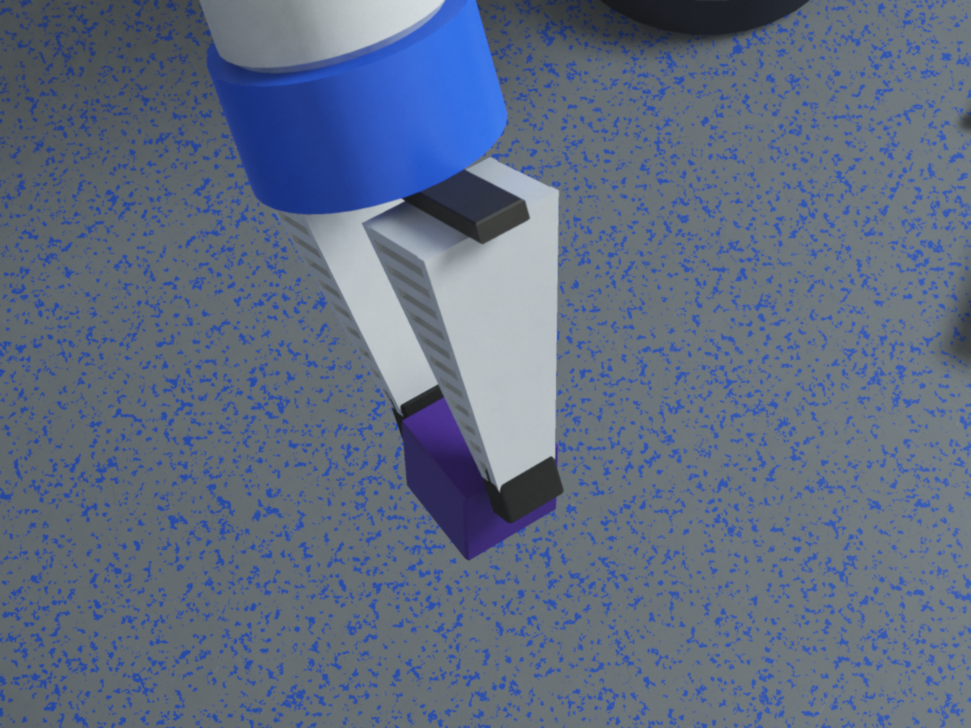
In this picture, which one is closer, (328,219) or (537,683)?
(328,219)

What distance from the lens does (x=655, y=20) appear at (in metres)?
0.830

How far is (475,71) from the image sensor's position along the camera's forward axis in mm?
468

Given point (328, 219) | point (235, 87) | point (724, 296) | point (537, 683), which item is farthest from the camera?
point (724, 296)

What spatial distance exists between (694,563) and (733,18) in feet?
0.796

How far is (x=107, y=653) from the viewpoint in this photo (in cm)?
73.7

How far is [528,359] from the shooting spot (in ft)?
1.606

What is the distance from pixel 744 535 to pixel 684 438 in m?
0.046

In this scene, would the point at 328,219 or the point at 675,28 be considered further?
the point at 675,28

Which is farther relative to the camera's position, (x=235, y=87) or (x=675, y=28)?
(x=675, y=28)

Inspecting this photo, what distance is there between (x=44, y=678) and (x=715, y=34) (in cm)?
39.4

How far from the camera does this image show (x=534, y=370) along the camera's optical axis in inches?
19.43

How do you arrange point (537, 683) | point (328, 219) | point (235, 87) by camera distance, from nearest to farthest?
1. point (235, 87)
2. point (328, 219)
3. point (537, 683)

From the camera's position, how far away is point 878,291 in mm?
789

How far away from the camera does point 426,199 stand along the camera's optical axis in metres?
0.463

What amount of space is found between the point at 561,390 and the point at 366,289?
0.251 metres

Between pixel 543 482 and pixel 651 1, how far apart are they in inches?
14.04

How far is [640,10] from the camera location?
82.7 centimetres

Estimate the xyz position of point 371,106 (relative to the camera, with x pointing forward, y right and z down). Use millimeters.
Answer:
(452, -27, -62)

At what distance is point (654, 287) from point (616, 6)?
133 mm

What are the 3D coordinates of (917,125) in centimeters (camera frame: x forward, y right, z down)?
(81.9, 18.7, -10.3)

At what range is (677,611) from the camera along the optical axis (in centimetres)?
73.9

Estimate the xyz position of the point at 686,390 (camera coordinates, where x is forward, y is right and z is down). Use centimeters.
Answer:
(77.4, 8.2, 1.1)
